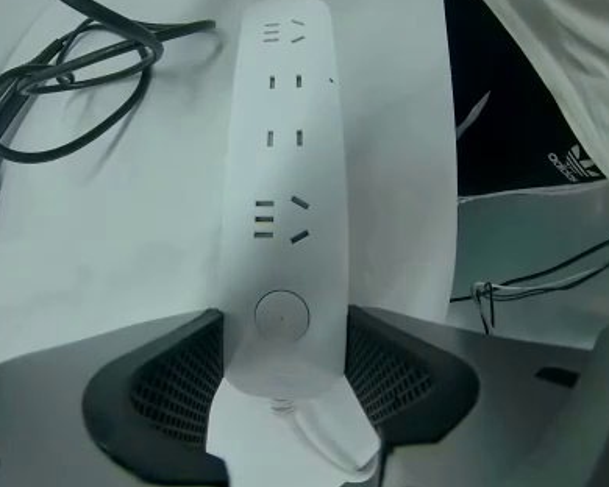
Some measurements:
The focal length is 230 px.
What's the z-distance of the white power strip seen at (283, 166) from the camera? Use a full sentence.
From the lens, the white power strip seen at (283, 166) is about 93 millimetres away.
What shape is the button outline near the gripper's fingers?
The button outline is round.
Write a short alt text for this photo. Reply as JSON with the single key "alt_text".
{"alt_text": "A white power strip on a white surface between the two dark fingers of a gripper, with black cables nearby."}
Please give distance of the surface at (266, 362) from the white power strip seen at (283, 166). Use a full sentence.
The distance of the surface at (266, 362) from the white power strip seen at (283, 166) is about 84 millimetres.
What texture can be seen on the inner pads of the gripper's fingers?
The pads have a grid-like mesh texture.
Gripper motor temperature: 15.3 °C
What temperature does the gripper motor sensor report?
The gripper motor sensor reports 15.3 °C.
